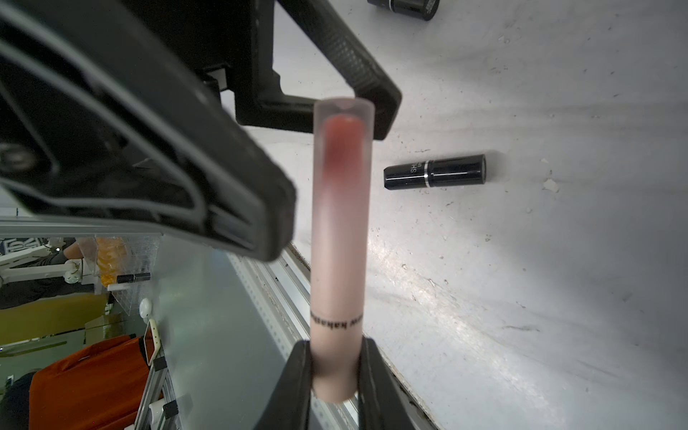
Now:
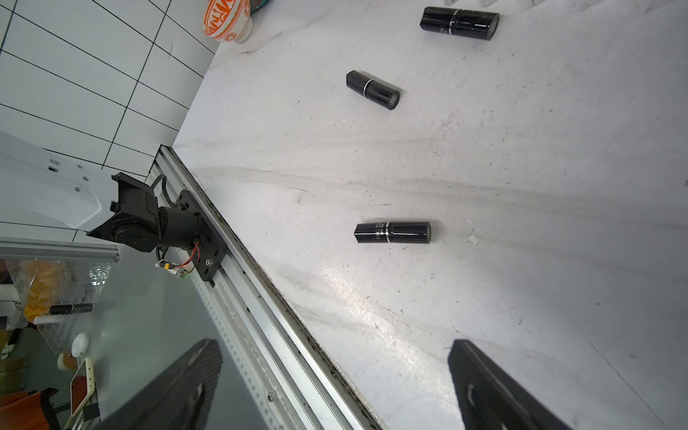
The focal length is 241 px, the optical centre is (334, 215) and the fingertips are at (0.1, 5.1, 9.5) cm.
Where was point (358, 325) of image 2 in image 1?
[392, 296]
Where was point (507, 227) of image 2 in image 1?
[610, 162]
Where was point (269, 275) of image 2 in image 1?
[294, 243]
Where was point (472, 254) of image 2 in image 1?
[549, 205]
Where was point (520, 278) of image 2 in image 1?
[623, 234]
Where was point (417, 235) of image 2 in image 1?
[467, 174]
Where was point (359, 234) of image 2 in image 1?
[389, 180]
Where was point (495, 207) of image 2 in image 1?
[589, 135]
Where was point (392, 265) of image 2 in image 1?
[433, 226]
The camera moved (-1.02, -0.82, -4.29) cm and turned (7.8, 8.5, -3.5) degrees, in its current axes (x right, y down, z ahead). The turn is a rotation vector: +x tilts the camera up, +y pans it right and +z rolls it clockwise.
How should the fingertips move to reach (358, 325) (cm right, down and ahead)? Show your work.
Match in image 1: (392, 296)
Lens distortion: small, but non-square pixels can throw off triangulation
Depth ≈ 26.1 cm
Right of the camera ≈ 2.6 cm
Down from the camera ≈ 11.1 cm
Offset = (right, down, depth) - fingertips = (2.6, 11.1, 26.1) - (0.1, 5.1, 9.5) = (2.5, 6.0, 16.6) cm
Between the fingers? no
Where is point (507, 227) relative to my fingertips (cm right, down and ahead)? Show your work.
Match in image 1: (610, 162)
Lens distortion: small
Corrected for the turn = (610, 162) rotated by (-7.8, -8.5, 3.5) degrees = (537, 214)
Disparity in x = 537 - 507 = 30 px
Pixels from centre = 537 - 334 = 203 px
Depth = (focal length * move right - pixels from centre * move ahead) / disparity = (241 * (-1.02) - 203 * (-4.29)) / 30 = (-245.82 - (-870.87)) / 30 = 625.05 / 30 = 20.8 cm
Right of the camera = (x - centre x) * depth / focal length = (507 - 334) * 20.8 / 241 = 14.9 cm
Down from the camera = (y - centre y) * depth / focal length = (227 - 215) * 20.8 / 241 = 1.0 cm
Offset = (right, down, depth) - fingertips = (14.9, 1.0, 20.8) - (0.1, 5.1, 9.5) = (14.8, -4.1, 11.3) cm
Between the fingers? no
